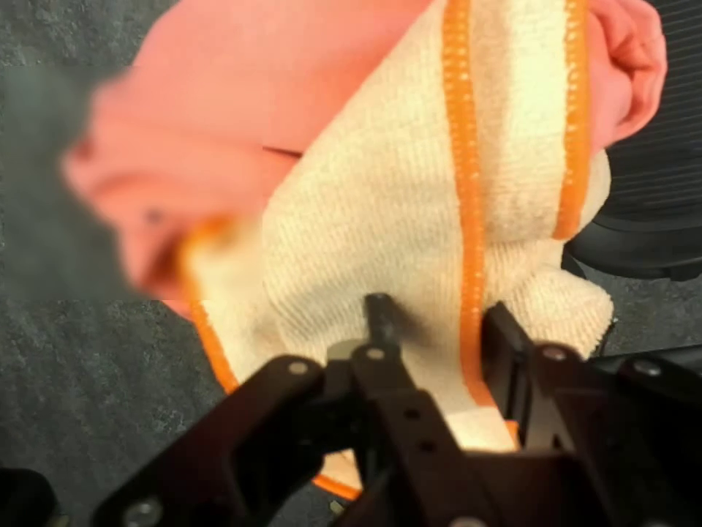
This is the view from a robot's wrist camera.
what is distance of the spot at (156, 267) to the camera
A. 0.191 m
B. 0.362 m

A. 0.191 m

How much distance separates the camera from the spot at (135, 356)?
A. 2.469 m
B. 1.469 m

B. 1.469 m

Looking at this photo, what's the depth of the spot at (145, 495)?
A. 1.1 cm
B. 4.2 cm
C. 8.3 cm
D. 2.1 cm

C. 8.3 cm

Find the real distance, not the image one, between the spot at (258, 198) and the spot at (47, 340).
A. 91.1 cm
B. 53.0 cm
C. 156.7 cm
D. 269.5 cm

C. 156.7 cm

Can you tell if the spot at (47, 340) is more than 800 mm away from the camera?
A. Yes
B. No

A. Yes

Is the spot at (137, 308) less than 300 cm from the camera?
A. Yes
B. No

A. Yes

